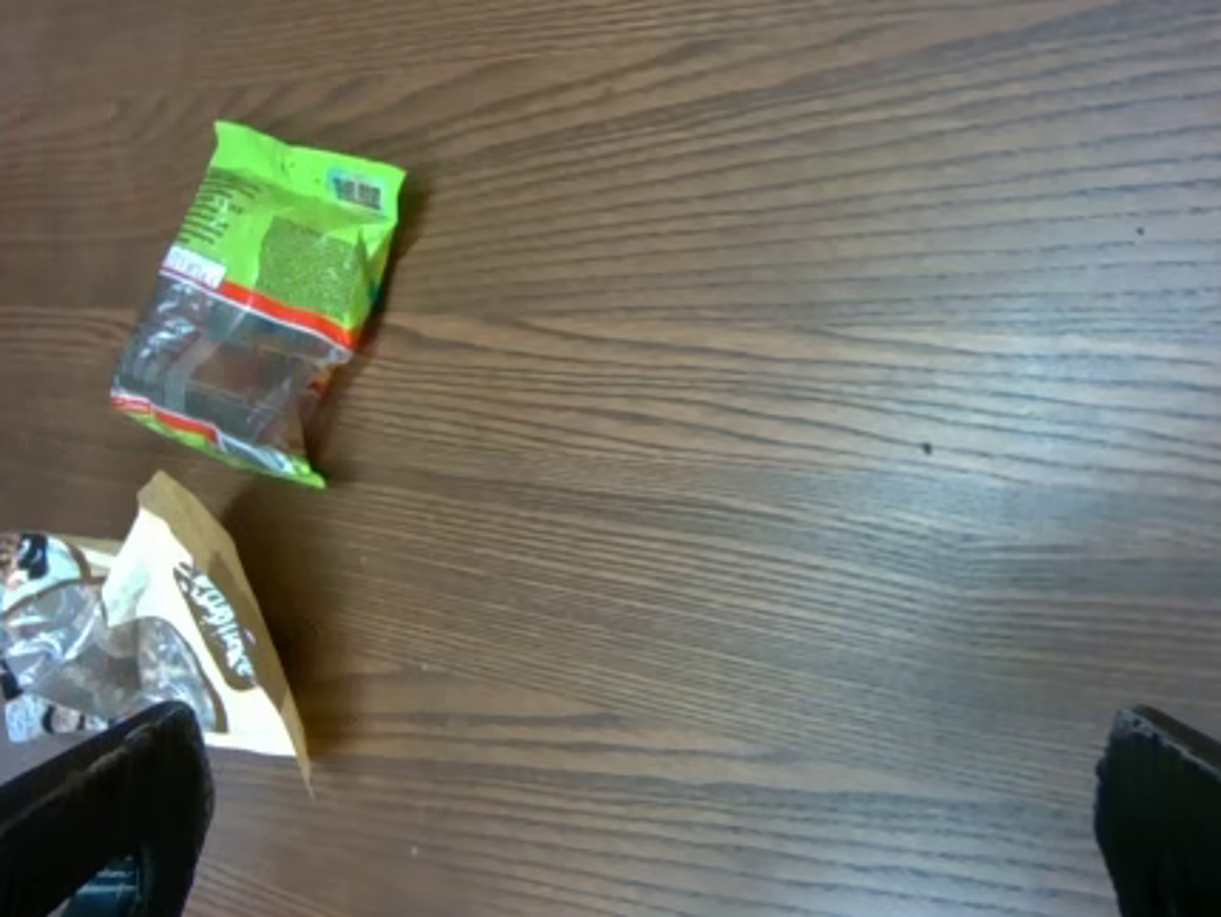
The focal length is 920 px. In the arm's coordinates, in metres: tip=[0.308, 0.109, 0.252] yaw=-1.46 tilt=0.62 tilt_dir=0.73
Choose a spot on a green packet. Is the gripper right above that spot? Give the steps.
Green packet: at (254, 316)
Going straight down, the gripper lands at: (926, 555)
Gap right in the picture ≈ -0.306 m
Gap up in the picture ≈ 0.101 m
Picture right, in the arm's axes = (cos(yaw), sin(yaw)) = (cos(-1.46), sin(-1.46)) = (0.111, -0.994)
Picture up, in the arm's axes = (-sin(yaw), cos(yaw)) = (0.994, 0.111)
Move = gap right × picture right + gap up × picture up = -0.306 × (0.111, -0.994) + 0.101 × (0.994, 0.111) = (0.066, 0.315) m
Target = tip + move = (0.308, 0.109) + (0.066, 0.315) = (0.374, 0.424) m
Length of the move = √(0.066² + 0.315²) = 0.322 m
Lined up (within 0.02 m)? 0.322 ≥ 0.02, so no
